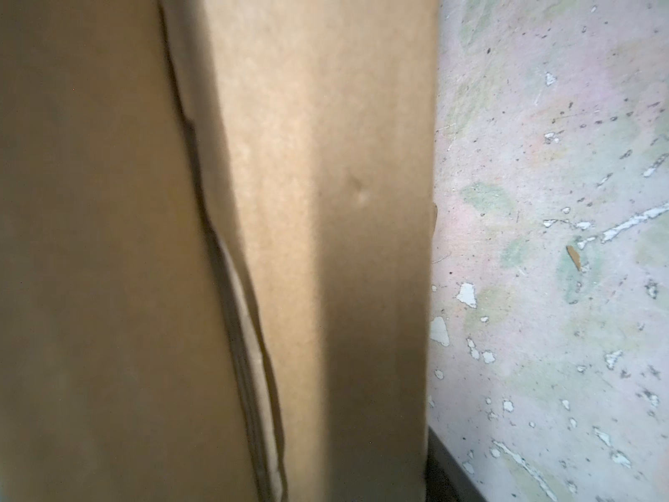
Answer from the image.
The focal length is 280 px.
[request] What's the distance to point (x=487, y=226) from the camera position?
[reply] The estimated depth of point (x=487, y=226) from the camera is 19.1 cm.
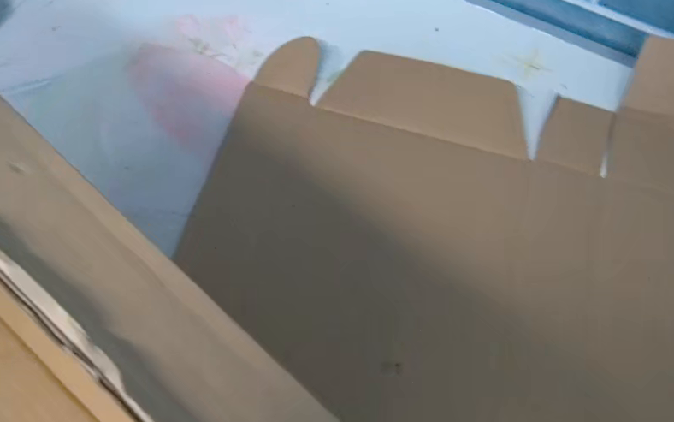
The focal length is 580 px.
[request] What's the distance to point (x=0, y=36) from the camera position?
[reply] The estimated depth of point (x=0, y=36) from the camera is 45.7 cm.
